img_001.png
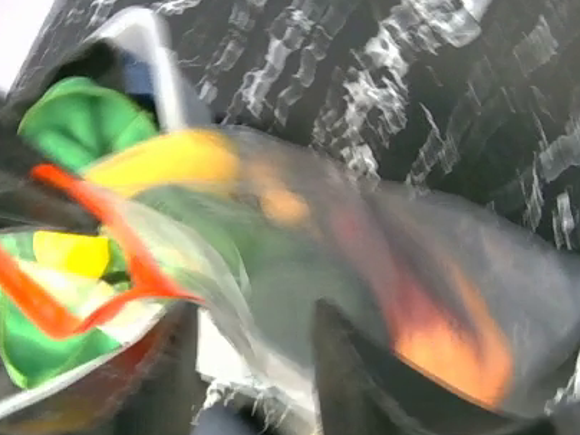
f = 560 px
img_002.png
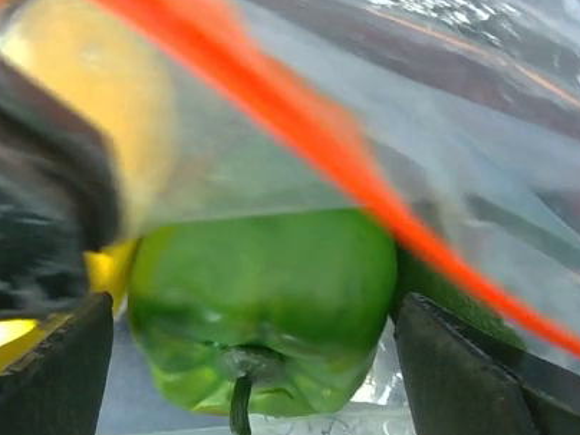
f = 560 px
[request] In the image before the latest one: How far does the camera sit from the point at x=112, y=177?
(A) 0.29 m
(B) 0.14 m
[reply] (A) 0.29 m
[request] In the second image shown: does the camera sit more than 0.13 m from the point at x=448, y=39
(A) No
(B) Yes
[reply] (B) Yes
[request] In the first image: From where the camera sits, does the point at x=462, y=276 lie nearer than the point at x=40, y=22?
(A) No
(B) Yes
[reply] (B) Yes
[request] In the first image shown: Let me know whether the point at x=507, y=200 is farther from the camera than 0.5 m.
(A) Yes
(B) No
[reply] (B) No
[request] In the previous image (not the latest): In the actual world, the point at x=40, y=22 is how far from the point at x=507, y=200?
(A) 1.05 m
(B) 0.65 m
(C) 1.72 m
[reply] (B) 0.65 m
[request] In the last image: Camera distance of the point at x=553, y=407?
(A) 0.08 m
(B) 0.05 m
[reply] (A) 0.08 m
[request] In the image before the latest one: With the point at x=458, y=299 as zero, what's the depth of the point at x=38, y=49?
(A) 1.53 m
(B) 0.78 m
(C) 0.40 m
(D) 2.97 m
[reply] (C) 0.40 m
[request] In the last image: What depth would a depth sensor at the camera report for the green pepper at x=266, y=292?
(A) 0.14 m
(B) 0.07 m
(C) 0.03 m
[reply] (A) 0.14 m
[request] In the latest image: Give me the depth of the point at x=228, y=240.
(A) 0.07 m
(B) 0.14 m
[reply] (B) 0.14 m
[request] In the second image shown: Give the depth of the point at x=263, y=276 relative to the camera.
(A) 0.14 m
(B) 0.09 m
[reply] (A) 0.14 m
